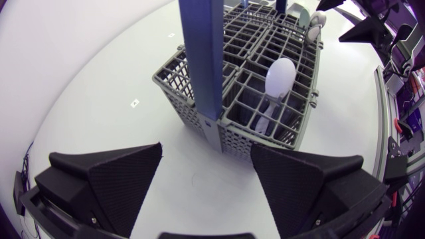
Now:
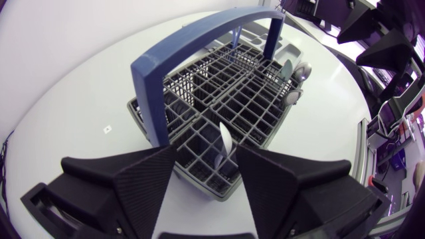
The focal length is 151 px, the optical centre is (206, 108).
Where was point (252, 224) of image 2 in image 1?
hidden
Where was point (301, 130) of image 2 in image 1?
[325, 76]
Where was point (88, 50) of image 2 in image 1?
[98, 43]
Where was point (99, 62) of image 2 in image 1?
[112, 50]
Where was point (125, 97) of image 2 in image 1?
[149, 70]
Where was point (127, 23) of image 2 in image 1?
[132, 10]
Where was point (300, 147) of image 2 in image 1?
[328, 90]
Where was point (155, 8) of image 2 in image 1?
out of view
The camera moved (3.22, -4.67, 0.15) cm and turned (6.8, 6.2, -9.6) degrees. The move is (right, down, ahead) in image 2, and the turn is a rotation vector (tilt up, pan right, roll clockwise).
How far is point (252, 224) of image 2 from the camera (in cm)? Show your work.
Match in image 1: hidden, so can't triangulate
Estimated depth ≈ 17.8 cm
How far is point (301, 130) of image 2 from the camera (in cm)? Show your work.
Match in image 1: (325, 76)
Lens distortion: too large to triangulate
Estimated depth ≈ 28.9 cm
